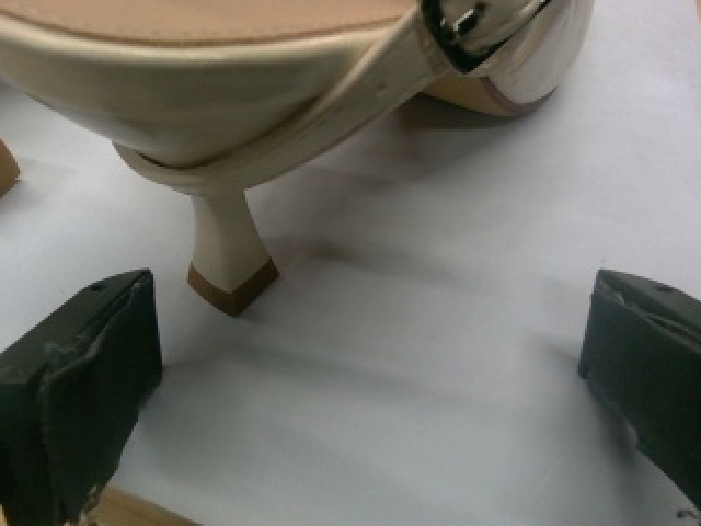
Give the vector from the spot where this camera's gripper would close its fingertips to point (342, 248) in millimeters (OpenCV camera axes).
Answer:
(-5, -12, 4)

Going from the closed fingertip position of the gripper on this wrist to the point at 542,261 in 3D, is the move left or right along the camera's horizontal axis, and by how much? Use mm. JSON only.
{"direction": "right", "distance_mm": 43}

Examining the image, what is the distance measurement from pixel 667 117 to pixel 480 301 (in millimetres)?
100

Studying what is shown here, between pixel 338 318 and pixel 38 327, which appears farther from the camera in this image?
pixel 338 318

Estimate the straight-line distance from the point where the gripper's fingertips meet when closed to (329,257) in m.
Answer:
0.013

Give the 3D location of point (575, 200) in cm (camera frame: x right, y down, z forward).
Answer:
(6.0, -1.7, 13.0)

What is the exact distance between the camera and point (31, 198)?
120mm

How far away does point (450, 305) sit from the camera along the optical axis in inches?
4.27

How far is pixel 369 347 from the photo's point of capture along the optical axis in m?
0.101

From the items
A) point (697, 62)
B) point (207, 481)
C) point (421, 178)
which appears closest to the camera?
point (207, 481)

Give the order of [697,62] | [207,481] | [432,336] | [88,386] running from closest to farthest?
[88,386] < [207,481] < [432,336] < [697,62]

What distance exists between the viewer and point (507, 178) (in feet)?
0.441

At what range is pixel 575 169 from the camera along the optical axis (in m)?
0.138

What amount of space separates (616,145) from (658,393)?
98 millimetres

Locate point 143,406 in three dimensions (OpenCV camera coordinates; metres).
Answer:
(-0.039, 0.027, 0.086)

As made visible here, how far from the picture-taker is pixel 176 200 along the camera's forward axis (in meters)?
0.122

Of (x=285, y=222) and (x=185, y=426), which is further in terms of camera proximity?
(x=285, y=222)

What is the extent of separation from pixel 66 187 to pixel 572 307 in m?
0.130

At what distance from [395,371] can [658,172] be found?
0.101 m

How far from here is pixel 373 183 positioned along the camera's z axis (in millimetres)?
131

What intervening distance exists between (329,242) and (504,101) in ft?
0.228

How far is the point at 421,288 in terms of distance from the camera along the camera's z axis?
111mm

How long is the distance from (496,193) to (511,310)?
0.037 meters

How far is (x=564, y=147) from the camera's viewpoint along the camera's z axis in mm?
144

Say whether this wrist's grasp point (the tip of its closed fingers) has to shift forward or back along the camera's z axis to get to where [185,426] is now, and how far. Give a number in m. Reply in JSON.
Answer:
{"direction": "back", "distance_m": 0.025}

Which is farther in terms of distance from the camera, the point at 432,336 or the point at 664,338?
the point at 432,336

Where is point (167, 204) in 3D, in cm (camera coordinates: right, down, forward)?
(-4.8, -1.5, 12.1)
